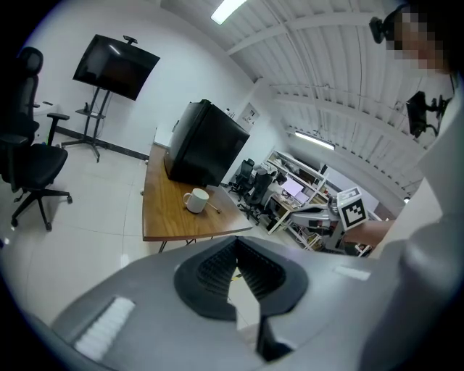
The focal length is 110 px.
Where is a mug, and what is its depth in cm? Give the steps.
Pixel: (196, 201)
Edges: (191, 191), (202, 210)
Apparent size = √((202 - 191)² + (210 - 191)²) = 22 px
Actual size ≈ 10.1 cm
Distance = focal length × actual size / apparent size = 110 × 10.1 / 22 = 50.5 cm
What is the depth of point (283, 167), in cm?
346.9
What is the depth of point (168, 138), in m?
1.28
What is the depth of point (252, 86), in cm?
199.3
